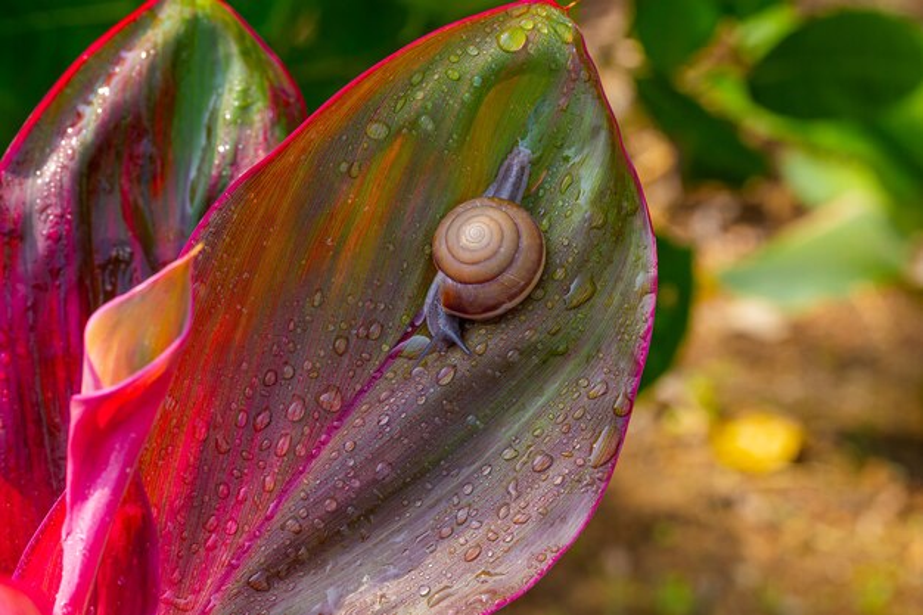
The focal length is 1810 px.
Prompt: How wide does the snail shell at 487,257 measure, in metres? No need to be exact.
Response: 0.02 metres

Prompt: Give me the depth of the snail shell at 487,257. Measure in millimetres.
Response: 327 millimetres

